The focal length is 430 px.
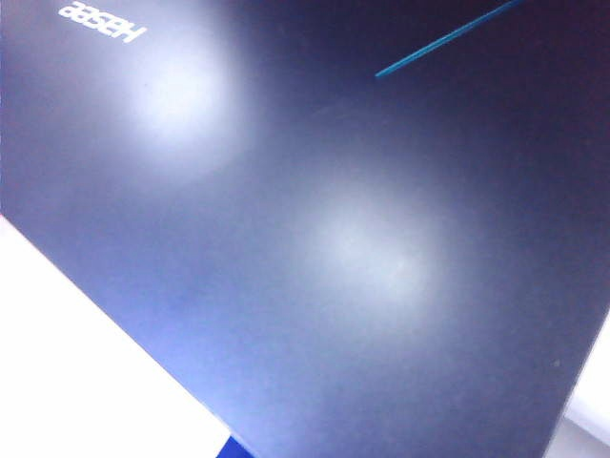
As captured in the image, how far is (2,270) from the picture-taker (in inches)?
9.36

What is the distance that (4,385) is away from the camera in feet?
0.662

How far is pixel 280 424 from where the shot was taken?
0.268ft

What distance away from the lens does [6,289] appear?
23.1 centimetres
